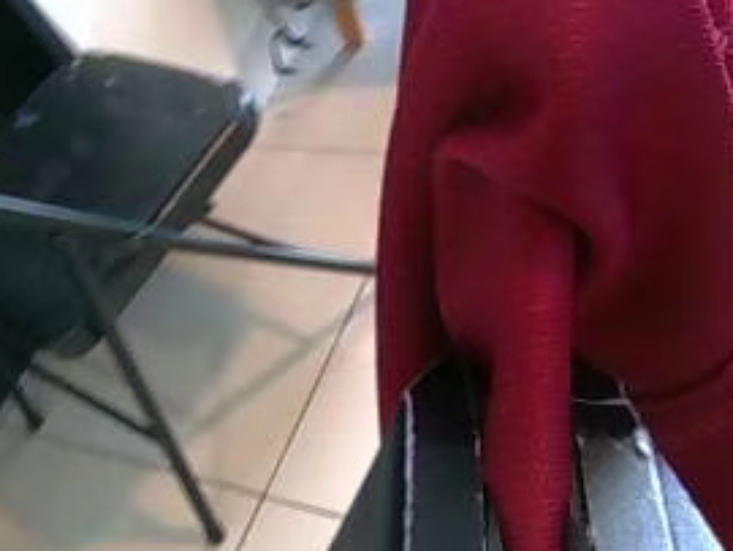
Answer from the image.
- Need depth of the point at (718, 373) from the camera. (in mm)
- It's roughly 100 mm from the lens.
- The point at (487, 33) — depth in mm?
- The camera is 87 mm from the point at (487, 33).
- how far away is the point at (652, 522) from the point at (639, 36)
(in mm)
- roughly 37 mm
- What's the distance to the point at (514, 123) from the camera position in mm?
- Roughly 87 mm.
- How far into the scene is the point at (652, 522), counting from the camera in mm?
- 75 mm or so.
